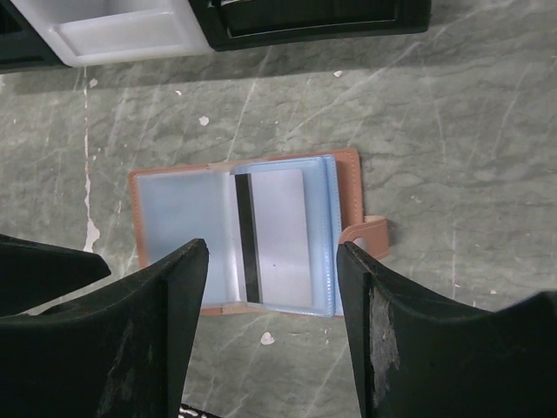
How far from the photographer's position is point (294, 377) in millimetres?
235

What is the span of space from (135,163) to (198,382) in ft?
0.59

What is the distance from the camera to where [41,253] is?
0.548 feet

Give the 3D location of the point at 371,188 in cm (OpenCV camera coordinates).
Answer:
(5.1, -1.1, 20.4)

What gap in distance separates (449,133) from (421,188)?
0.03 meters

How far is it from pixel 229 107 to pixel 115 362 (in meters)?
0.19

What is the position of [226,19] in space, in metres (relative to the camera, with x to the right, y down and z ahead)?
(-0.032, -0.101, 0.184)

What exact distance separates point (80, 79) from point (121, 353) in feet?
0.93

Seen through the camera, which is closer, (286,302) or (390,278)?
(390,278)

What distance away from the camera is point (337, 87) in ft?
0.68

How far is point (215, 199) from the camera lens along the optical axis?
8.99 inches

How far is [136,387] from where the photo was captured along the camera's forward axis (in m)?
0.08

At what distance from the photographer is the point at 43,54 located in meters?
0.24

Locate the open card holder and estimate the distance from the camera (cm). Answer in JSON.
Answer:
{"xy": [175, 219], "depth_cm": 23.9}

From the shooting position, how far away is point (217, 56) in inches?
9.18

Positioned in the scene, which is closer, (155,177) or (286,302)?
(286,302)

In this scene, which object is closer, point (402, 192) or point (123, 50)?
point (402, 192)

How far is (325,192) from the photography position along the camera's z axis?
197mm
